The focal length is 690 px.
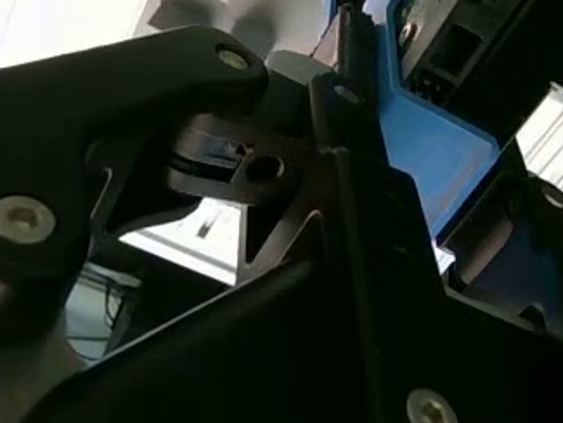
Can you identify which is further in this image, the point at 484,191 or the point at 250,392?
the point at 484,191

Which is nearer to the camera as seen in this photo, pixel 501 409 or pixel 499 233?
pixel 501 409

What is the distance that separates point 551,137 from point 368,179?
1.569 feet

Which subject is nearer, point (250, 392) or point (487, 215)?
point (250, 392)

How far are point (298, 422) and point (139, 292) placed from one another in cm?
142.6

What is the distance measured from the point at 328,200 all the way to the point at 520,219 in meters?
0.05

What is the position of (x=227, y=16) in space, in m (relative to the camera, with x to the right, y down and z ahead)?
(-0.038, -0.139, 0.484)

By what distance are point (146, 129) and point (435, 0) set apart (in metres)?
0.07

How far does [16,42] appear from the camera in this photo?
1.710 feet

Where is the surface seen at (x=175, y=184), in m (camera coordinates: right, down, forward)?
(-0.016, -0.004, 0.110)

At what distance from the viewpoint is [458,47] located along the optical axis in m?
0.13

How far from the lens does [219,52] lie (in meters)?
0.11

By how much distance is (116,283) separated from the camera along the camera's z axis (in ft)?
5.02

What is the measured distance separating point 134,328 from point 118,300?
0.19 m

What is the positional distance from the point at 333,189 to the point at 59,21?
0.47 metres

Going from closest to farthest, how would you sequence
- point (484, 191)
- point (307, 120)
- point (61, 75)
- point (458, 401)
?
point (458, 401) → point (61, 75) → point (307, 120) → point (484, 191)

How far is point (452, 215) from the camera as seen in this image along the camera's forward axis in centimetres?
14.1

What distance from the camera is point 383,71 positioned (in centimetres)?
14.0

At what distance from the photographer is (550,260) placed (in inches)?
4.13

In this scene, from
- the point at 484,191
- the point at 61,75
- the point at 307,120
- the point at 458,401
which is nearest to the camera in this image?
the point at 458,401

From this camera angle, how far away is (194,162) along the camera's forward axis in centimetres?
10.9

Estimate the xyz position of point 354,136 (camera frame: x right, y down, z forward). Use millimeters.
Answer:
(12, -12, 108)

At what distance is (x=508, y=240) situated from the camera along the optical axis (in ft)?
0.40
